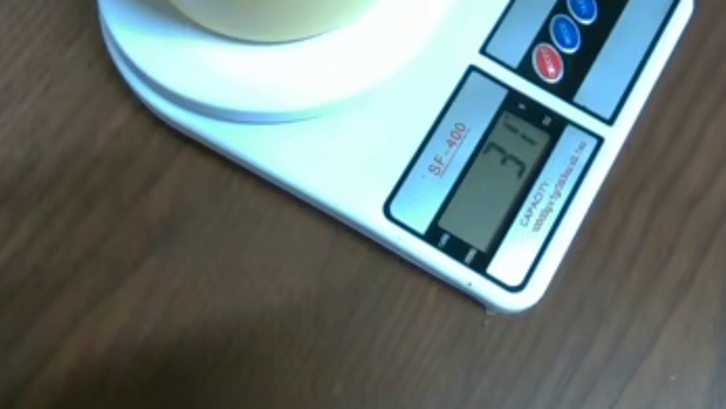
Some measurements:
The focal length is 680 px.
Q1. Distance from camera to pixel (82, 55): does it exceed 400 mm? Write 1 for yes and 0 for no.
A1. 0

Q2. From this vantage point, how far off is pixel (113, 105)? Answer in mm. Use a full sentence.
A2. The z-distance from the camera to pixel (113, 105) is 280 mm.

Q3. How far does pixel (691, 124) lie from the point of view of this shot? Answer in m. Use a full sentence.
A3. Relative to the camera, pixel (691, 124) sits at a depth of 0.268 m.

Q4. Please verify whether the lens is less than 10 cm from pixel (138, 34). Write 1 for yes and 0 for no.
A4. 0

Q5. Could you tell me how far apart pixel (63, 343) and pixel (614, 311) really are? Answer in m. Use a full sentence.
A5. The 3D distance between pixel (63, 343) and pixel (614, 311) comes to 0.200 m.

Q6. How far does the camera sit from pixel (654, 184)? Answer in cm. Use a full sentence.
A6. The distance from the camera to pixel (654, 184) is 25.9 cm.

